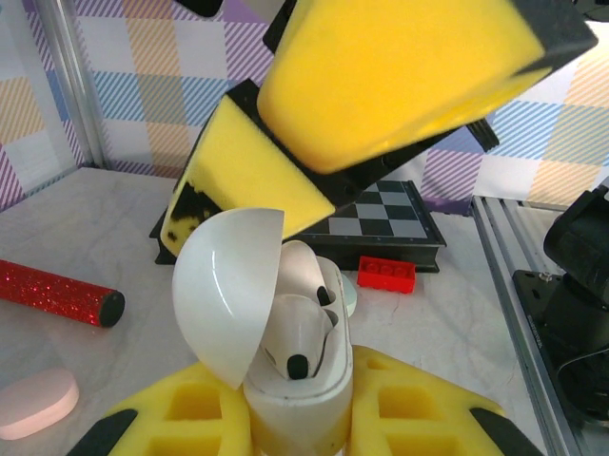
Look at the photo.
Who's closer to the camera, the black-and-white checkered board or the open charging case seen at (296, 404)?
open charging case
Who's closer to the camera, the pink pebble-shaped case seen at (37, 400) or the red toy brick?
pink pebble-shaped case
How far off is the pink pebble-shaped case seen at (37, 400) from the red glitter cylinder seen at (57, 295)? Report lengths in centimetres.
11.6
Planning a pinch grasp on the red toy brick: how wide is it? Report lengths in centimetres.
3.7
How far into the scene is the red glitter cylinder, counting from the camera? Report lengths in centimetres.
37.1
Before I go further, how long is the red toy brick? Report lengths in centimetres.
6.4
